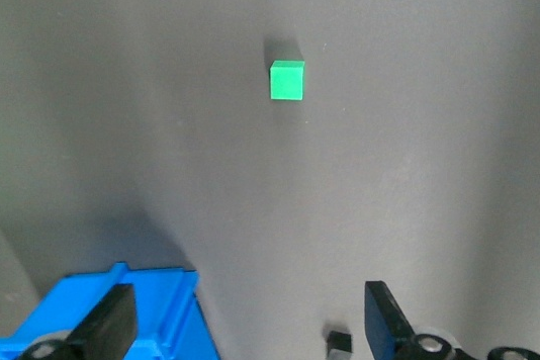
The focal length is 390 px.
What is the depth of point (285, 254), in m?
0.58
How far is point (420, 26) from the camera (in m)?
0.42
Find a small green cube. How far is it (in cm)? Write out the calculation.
Pixel: (287, 72)
Edge pixels: (287, 61), (287, 99)
Apparent size = 99 - 61 = 38 px
Actual size ≈ 4.3 cm
Distance = focal length × actual size / apparent size = 390 × 4.3 / 38 = 44.1 cm
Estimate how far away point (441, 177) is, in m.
0.49
